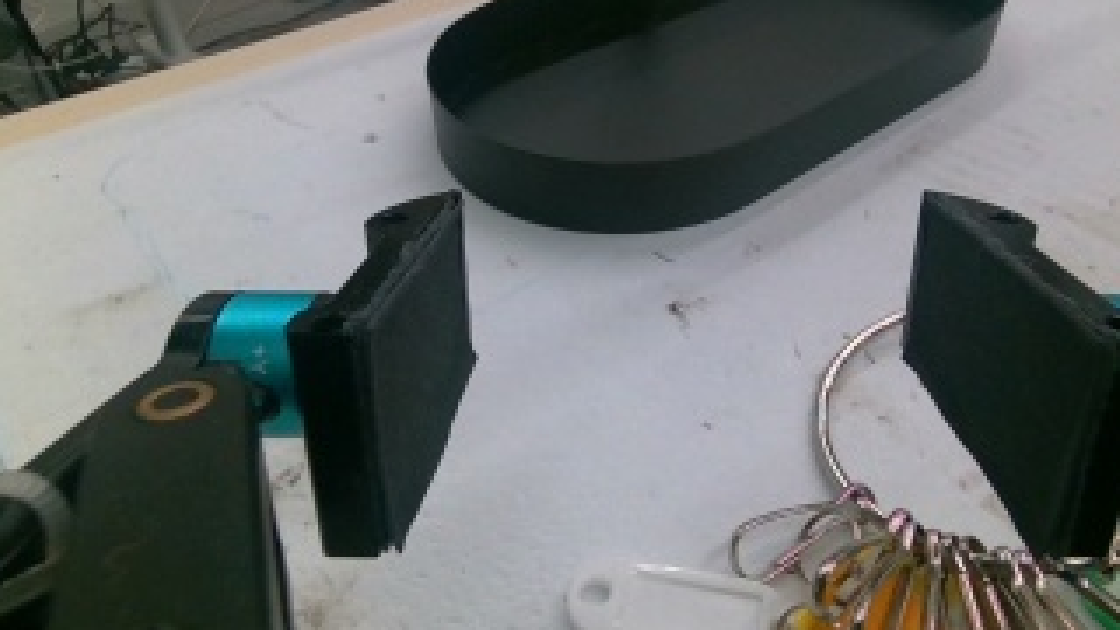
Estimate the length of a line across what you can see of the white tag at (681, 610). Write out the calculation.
Real size ≈ 4.5 cm
Edge pixels: (568, 610), (771, 610)
Size in the image = 771 - 568 = 203 px
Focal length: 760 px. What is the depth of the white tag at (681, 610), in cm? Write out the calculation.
Depth = focal length × real size / size in the image = 760 × 4.5 / 203 = 16.8 cm
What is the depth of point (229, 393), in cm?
6.8
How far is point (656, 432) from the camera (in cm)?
20.3
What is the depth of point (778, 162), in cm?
27.6
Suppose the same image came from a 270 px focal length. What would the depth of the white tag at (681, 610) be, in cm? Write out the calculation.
Depth = focal length × real size / size in the image = 270 × 4.5 / 203 = 6.0 cm
